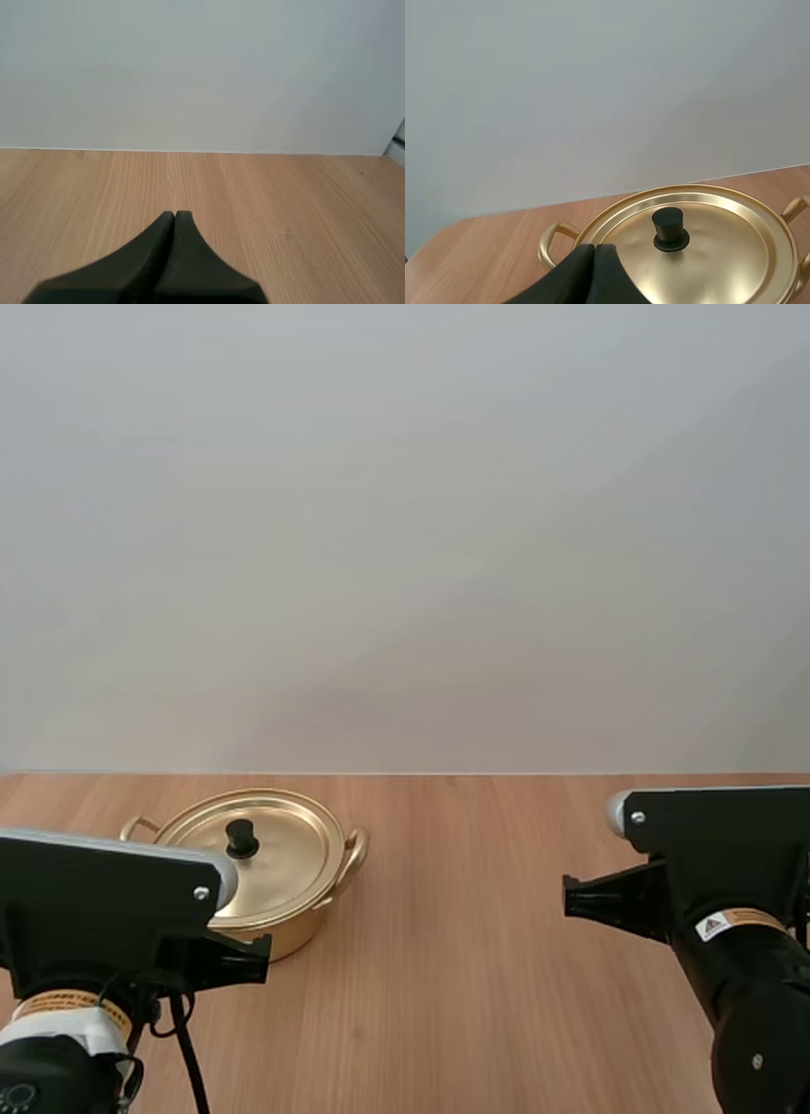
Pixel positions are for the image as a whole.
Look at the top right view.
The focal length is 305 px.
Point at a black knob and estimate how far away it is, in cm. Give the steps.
Location: (670, 228)
Edge pixels: (669, 207), (672, 251)
Span in pixels = √((672 - 669)² + (251 - 207)²) = 44 px
Real span ≈ 3.2 cm
Depth = focal length × real span / span in pixels = 305 × 3.2 / 44 = 22.2 cm
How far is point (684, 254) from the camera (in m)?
0.216
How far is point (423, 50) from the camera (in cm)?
34.3
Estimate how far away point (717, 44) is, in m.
0.344
